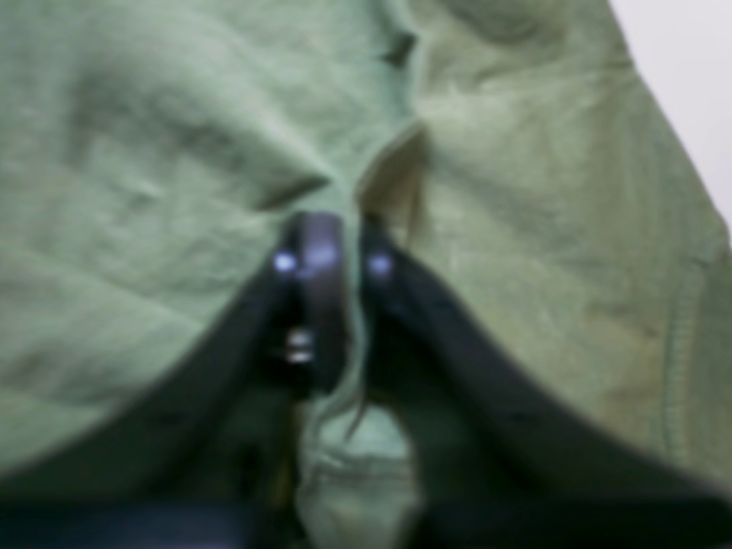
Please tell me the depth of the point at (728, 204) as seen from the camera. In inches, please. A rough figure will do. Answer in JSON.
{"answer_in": 6}

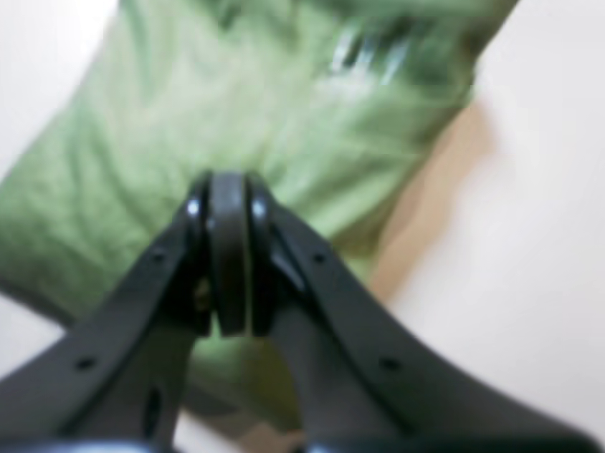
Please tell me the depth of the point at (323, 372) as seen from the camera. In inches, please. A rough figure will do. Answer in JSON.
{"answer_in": 3}

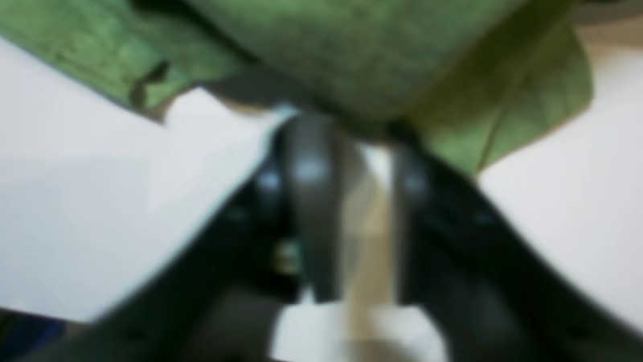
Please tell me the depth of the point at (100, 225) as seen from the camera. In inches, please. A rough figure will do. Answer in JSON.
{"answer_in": 5}

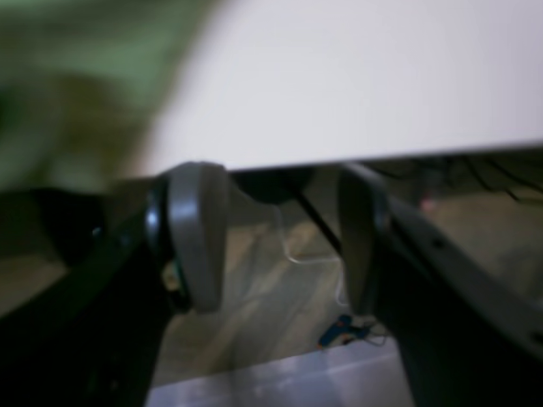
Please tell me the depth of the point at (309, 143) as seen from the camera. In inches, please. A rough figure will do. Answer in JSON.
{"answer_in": 6}

